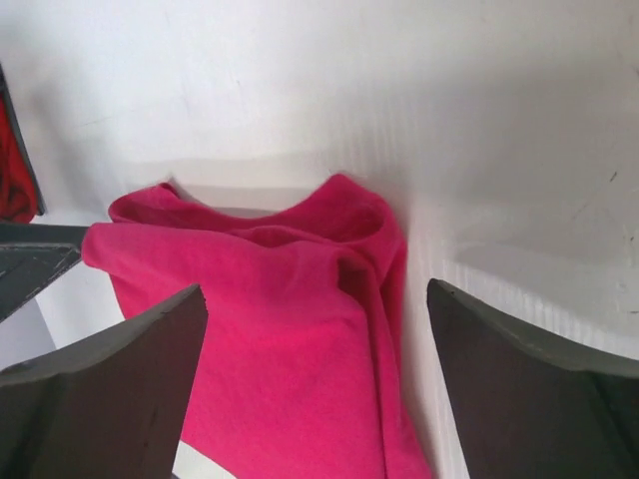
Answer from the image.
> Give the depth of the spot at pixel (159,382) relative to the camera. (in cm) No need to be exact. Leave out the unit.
10
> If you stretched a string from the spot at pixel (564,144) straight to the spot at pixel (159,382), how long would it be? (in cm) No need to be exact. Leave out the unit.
14
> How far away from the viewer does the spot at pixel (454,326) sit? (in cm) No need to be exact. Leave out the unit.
12
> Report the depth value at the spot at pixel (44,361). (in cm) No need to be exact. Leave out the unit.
8
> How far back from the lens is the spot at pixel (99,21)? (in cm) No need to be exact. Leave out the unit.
28
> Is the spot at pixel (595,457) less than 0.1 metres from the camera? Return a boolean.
true
